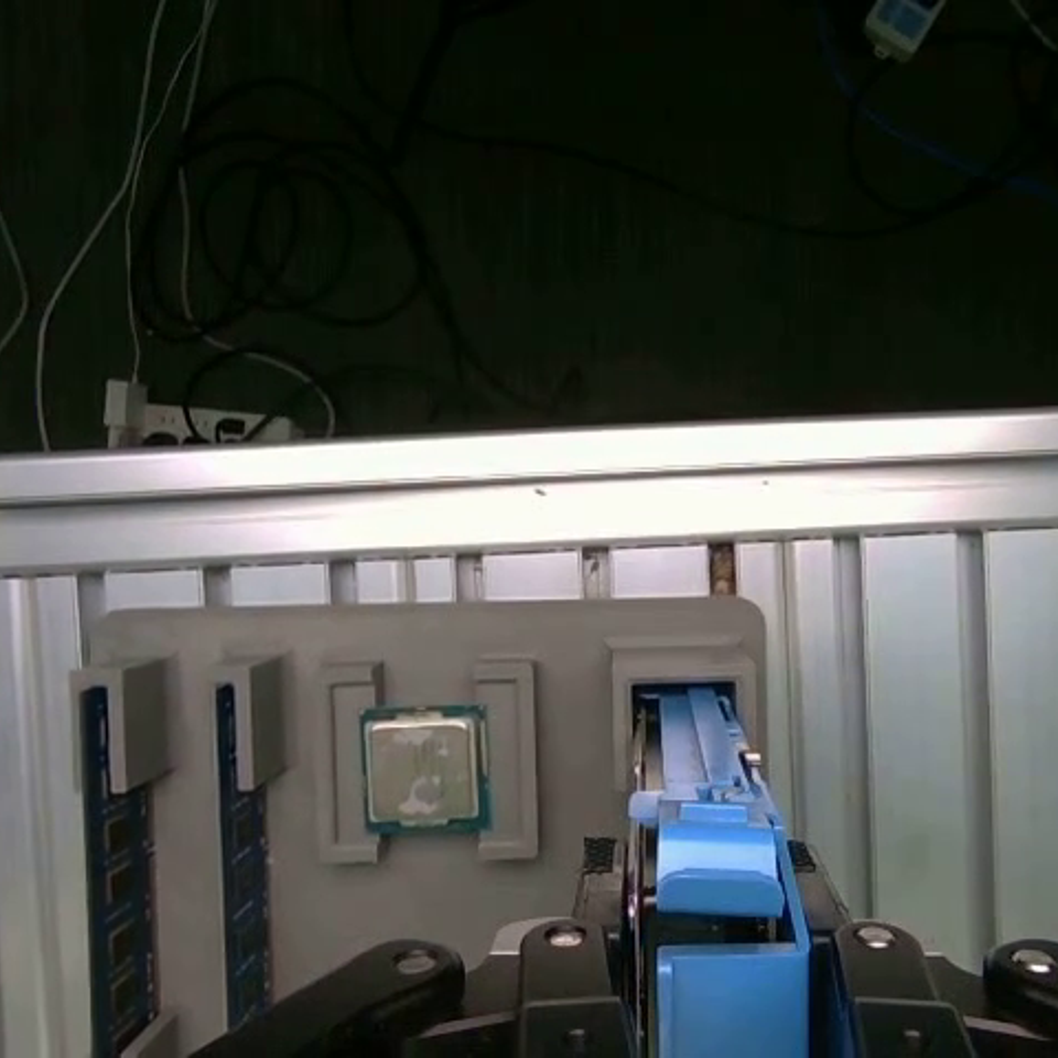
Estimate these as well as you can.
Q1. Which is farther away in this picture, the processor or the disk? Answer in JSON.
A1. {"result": "processor"}

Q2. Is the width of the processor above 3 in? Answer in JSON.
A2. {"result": false}

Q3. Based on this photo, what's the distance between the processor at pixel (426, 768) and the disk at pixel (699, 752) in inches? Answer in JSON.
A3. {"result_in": 4.1}

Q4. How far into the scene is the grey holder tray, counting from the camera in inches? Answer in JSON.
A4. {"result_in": 10.5}

